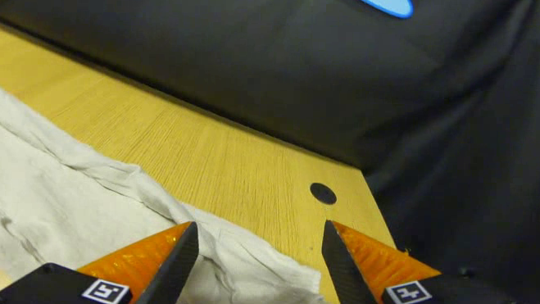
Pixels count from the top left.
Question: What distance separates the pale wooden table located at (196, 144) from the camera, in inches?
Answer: 17

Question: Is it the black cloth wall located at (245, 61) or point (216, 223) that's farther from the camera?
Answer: black cloth wall located at (245, 61)

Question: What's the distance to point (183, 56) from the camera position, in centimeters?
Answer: 44

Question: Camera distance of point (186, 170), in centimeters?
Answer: 35

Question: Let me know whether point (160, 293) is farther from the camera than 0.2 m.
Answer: No

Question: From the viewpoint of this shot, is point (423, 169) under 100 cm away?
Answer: Yes

